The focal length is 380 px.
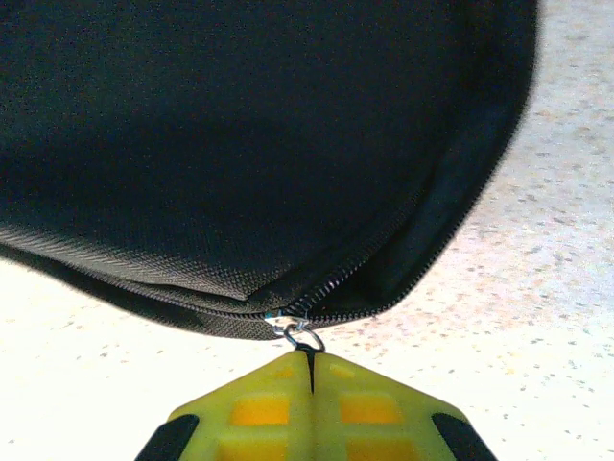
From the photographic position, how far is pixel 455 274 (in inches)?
7.69

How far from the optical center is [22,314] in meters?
0.210

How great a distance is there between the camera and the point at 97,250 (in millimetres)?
143

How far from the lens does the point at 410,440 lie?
0.058 meters

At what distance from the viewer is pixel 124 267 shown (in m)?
0.145

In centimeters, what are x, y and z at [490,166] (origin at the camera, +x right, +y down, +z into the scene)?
(8.6, -3.2, 17.6)

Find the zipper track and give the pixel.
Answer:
[360,263]

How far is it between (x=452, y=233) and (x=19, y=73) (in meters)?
0.231

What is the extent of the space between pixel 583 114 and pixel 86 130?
258 millimetres

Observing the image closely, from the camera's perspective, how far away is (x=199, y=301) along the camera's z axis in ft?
0.512

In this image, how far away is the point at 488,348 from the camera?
0.192m

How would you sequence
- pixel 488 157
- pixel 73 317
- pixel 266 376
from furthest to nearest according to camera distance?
pixel 73 317, pixel 488 157, pixel 266 376

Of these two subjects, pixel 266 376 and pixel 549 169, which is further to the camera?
pixel 549 169

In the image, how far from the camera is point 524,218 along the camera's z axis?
195mm

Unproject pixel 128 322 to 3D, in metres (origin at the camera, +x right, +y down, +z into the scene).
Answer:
(-0.099, 0.048, 0.206)

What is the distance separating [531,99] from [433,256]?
105 millimetres

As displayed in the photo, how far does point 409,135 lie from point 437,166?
0.075 ft

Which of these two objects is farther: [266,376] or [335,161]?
[335,161]
